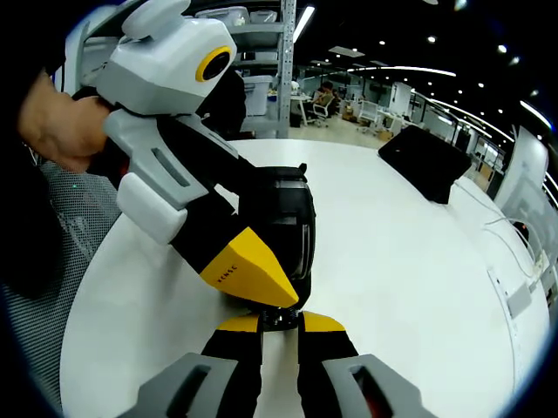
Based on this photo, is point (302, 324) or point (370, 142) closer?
point (302, 324)

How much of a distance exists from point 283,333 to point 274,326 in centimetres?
1.4

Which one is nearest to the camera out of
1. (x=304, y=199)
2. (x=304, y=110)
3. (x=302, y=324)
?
(x=302, y=324)

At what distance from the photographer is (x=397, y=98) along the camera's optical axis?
366.9 centimetres

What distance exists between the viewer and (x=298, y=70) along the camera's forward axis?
422.6 cm

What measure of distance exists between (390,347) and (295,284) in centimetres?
10.2

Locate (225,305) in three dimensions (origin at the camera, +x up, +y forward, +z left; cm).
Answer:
(-7.0, 13.7, 4.6)

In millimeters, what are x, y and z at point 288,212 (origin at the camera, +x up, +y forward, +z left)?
(5, 104, -4)

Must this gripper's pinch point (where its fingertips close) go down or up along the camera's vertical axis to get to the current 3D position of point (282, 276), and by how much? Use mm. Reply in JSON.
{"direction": "up", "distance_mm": 33}

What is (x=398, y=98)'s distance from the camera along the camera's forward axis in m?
3.638

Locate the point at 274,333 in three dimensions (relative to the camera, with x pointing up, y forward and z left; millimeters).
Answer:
(-84, 119, 5)

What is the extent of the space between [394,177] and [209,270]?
398 mm

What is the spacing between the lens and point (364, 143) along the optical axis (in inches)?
115.74

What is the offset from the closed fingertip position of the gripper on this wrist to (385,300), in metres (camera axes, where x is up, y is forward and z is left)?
(-0.012, 0.013, -0.092)

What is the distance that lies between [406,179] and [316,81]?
5.782 metres

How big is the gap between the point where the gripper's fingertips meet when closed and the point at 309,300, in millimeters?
27

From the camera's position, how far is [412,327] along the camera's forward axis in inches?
4.49

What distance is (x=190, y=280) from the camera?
0.150 meters

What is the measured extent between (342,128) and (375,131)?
83.3 centimetres

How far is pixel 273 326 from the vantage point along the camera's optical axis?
0.113 metres

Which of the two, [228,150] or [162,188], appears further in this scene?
[228,150]

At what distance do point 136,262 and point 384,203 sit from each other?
34.7cm

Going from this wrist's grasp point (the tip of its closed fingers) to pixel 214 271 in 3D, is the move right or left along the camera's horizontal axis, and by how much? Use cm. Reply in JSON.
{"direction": "left", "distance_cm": 3.4}

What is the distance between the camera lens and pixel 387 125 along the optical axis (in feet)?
11.492

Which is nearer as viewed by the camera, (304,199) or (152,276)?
(304,199)

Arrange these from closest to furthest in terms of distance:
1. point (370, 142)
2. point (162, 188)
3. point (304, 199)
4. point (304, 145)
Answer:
point (162, 188), point (304, 199), point (304, 145), point (370, 142)

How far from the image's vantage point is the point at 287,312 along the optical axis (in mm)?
118
